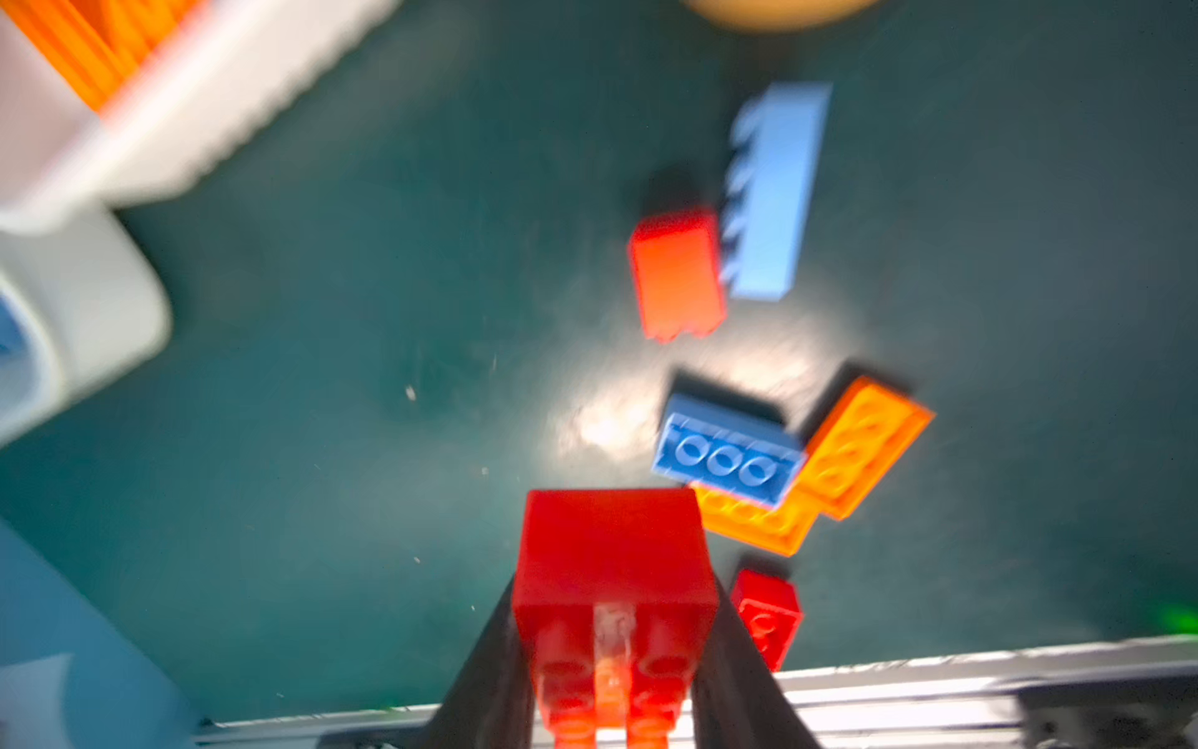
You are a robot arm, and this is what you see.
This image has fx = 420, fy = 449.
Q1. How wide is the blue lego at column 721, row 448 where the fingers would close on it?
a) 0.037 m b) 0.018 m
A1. a

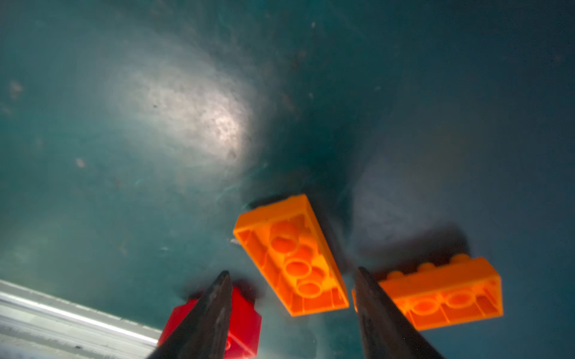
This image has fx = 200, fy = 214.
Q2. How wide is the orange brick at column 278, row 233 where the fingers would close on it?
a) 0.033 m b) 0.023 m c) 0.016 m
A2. a

